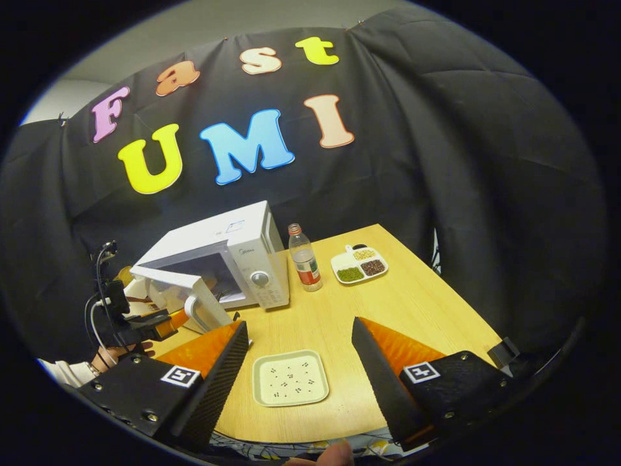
For my depth test, please say which of the bottle located at (304, 266) and the divided dish located at (360, 264) is the farther object. Answer in JSON.
Answer:
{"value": "divided dish"}
For my depth test, please say which of the point at (184, 158) and the table located at (400, 304) is the farther object. Answer in JSON.
Answer:
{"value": "point at (184, 158)"}
For my depth test, please say which of the empty tray located at (289, 378) and the point at (398, 296) is the farther object. Answer in JSON.
Answer:
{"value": "point at (398, 296)"}
For my depth test, please say which of the point at (215, 373) and the point at (162, 144) is the farther object. Answer in JSON.
Answer:
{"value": "point at (162, 144)"}
